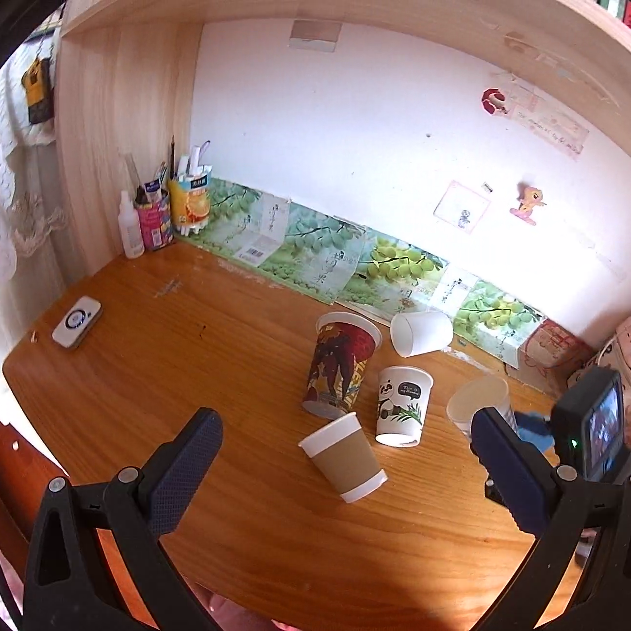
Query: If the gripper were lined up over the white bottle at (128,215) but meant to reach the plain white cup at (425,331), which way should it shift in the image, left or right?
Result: Right.
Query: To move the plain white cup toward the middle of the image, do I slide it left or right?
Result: Left.
